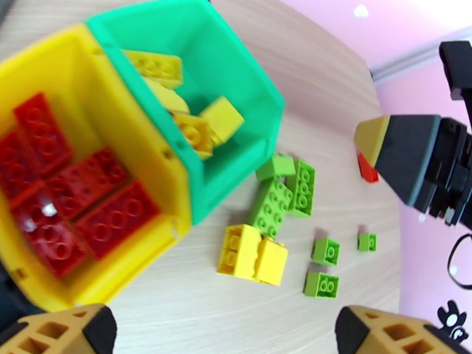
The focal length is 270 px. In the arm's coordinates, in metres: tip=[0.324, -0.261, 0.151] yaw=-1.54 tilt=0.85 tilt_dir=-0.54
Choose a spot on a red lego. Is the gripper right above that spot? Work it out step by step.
Red lego: pixel (130, 208)
Going straight down, the gripper lands at: (137, 279)
Offset right in the image ≈ -0.012 m
Offset up in the image ≈ 0.058 m
Image right, in the arm's axes = (cos(yaw), sin(yaw)) = (cos(-1.54), sin(-1.54)) = (0.031, -1.000)
Image up, in the arm's axes = (-sin(yaw), cos(yaw)) = (1.000, 0.031)
Move = offset right × image right + offset up × image up = -0.012 × (0.031, -1.000) + 0.058 × (1.000, 0.031) = (0.058, 0.014) m
Target = tip + move = (0.324, -0.261) + (0.058, 0.014) = (0.382, -0.247) m
Length of the move = √(0.058² + 0.014²) = 0.060 m
Lined up (within 0.02 m)? 0.060 ≥ 0.02, so no
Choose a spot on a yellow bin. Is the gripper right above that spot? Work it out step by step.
Yellow bin: pixel (67, 66)
Going straight down, the gripper lands at: (137, 279)
Offset right in the image ≈ -0.086 m
Offset up in the image ≈ 0.161 m
Image right, in the arm's axes = (cos(yaw), sin(yaw)) = (cos(-1.54), sin(-1.54)) = (0.031, -1.000)
Image up, in the arm's axes = (-sin(yaw), cos(yaw)) = (1.000, 0.031)
Move = offset right × image right + offset up × image up = -0.086 × (0.031, -1.000) + 0.161 × (1.000, 0.031) = (0.158, 0.091) m
Target = tip + move = (0.324, -0.261) + (0.158, 0.091) = (0.482, -0.170) m
Length of the move = √(0.158² + 0.091²) = 0.182 m
Lined up (within 0.02 m)? 0.182 ≥ 0.02, so no
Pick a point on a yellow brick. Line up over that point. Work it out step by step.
Yellow brick: pixel (224, 119)
Going straight down, the gripper lands at: (137, 279)
Offset right in the image ≈ 0.063 m
Offset up in the image ≈ 0.145 m
Image right, in the arm's axes = (cos(yaw), sin(yaw)) = (cos(-1.54), sin(-1.54)) = (0.031, -1.000)
Image up, in the arm's axes = (-sin(yaw), cos(yaw)) = (1.000, 0.031)
Move = offset right × image right + offset up × image up = 0.063 × (0.031, -1.000) + 0.145 × (1.000, 0.031) = (0.147, -0.059) m
Target = tip + move = (0.324, -0.261) + (0.147, -0.059) = (0.471, -0.320) m
Length of the move = √(0.147² + (-0.059)²) = 0.158 m
Lined up already (within 0.02 m)? 0.158 ≥ 0.02, so no
